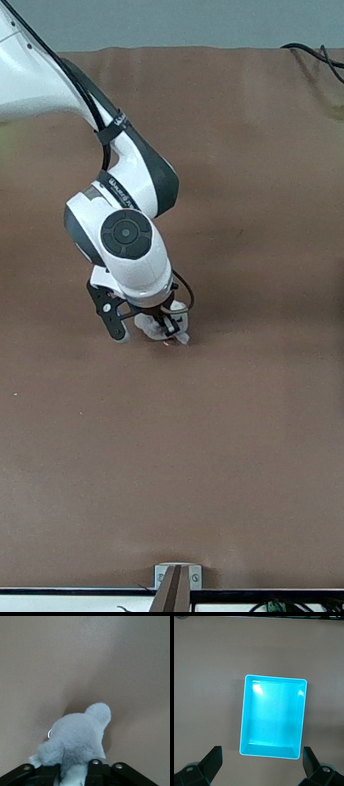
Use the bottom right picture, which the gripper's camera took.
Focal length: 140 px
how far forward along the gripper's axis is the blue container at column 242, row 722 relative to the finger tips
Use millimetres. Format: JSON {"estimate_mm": 383}
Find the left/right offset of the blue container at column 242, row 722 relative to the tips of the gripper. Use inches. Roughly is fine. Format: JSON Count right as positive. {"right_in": -4}
